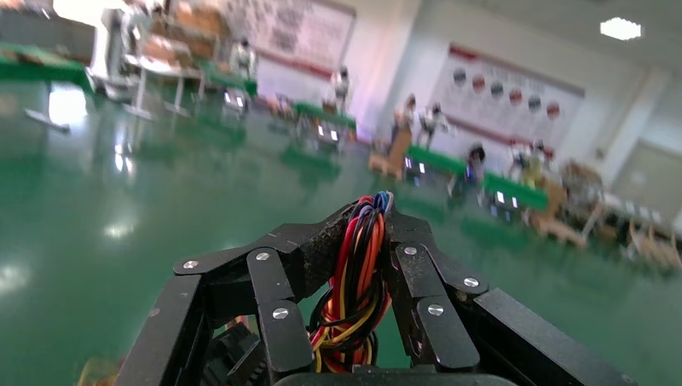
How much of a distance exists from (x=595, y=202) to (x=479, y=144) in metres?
2.303

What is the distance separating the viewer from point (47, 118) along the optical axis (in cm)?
385.3

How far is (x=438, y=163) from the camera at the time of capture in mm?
6633

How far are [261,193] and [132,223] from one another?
136.0 cm

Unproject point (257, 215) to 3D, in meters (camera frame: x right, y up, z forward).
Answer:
(-0.752, -0.200, 3.354)

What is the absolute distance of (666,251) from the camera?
646.3 centimetres

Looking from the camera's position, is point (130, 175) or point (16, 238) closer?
point (16, 238)

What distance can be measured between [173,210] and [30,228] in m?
0.908

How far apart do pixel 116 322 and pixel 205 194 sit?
169.9 centimetres

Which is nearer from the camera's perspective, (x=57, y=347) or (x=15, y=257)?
(x=57, y=347)

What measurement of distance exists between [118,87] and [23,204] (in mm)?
3415

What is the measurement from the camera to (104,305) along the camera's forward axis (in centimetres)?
192.3

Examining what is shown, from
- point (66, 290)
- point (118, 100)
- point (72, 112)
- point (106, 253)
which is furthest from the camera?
point (118, 100)

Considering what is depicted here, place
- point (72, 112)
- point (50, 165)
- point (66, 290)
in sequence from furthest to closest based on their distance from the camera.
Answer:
1. point (72, 112)
2. point (50, 165)
3. point (66, 290)

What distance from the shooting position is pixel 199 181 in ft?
11.857

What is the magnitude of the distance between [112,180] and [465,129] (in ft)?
20.311

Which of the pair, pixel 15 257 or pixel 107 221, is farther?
pixel 107 221

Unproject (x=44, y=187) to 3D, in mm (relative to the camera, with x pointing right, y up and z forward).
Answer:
(-2158, 43, 2727)

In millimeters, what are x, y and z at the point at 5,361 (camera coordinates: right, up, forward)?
(-1363, -687, 1520)

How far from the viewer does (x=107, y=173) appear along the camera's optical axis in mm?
3203

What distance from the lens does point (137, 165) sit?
3.515 m

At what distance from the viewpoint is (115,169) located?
3.310m

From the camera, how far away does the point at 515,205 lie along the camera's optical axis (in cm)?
638.8
